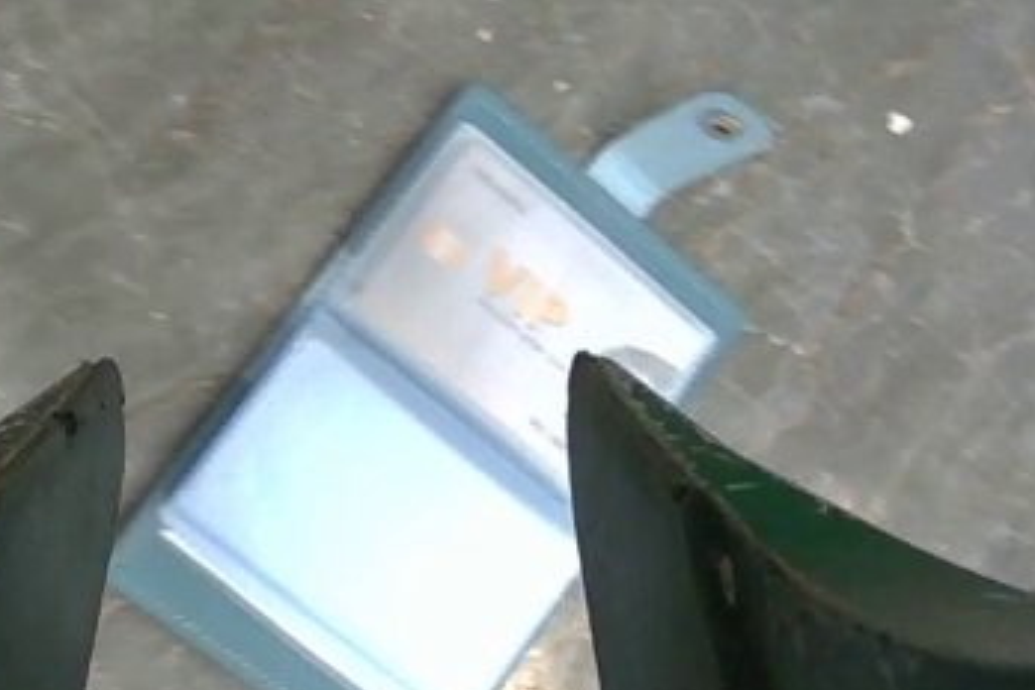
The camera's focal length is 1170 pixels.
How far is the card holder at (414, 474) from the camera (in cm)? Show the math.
Actual size: about 17.9 cm
Edges: (253, 689), (652, 119)
Size in the image = sqrt((652 - 253)^2 + (689 - 119)^2) = 696 px
Distance from the camera = focal length * actual size / size in the image = 1170 * 17.9 / 696 = 30.1 cm
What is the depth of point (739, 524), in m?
0.090
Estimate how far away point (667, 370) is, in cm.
31.8
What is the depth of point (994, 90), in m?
0.365
